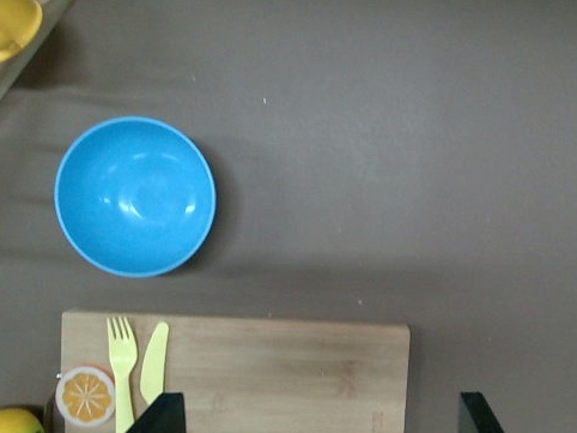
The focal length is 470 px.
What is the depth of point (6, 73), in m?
0.416
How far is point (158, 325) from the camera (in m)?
0.434
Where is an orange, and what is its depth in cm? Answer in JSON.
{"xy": [86, 386], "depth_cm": 43.0}
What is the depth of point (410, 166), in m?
0.448
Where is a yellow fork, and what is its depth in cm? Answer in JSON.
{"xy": [123, 350], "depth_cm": 42.9}
